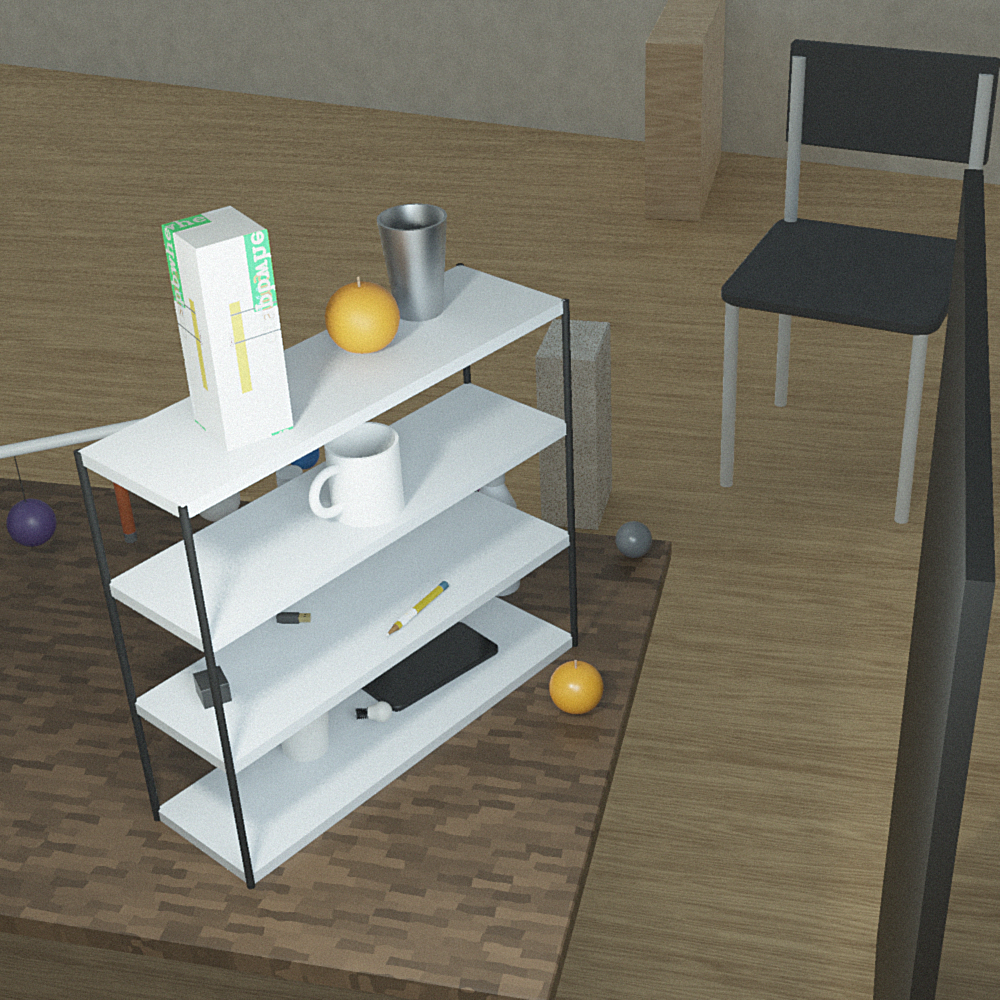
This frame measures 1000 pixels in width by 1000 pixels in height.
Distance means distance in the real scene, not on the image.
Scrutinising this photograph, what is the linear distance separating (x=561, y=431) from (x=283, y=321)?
262.5 cm

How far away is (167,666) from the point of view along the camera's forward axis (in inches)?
74.97

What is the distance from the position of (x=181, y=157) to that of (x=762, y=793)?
11.391ft

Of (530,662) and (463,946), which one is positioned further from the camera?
(530,662)

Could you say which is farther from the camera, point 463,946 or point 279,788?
point 279,788

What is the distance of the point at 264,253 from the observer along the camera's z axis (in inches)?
53.73

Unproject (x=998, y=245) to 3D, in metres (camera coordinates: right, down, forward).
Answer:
(1.380, -0.705, 4.447)

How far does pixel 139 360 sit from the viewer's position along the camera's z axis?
4.097 meters

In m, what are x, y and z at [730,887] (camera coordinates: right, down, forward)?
(0.357, 0.600, 2.486)

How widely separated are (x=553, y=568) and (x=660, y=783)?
784 millimetres

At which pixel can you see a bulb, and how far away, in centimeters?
[375,712], 176.7 centimeters

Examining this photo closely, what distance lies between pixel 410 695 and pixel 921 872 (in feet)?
2.167

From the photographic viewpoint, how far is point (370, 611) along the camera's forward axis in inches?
67.32

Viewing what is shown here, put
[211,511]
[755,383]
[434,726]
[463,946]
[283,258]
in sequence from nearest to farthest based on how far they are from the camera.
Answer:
[463,946] < [434,726] < [211,511] < [755,383] < [283,258]

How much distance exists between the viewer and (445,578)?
1755 mm

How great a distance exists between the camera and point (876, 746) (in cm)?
274.2

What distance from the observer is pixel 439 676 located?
1.830 meters

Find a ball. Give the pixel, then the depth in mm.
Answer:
(633, 539), 2020 mm

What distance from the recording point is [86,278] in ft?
14.909
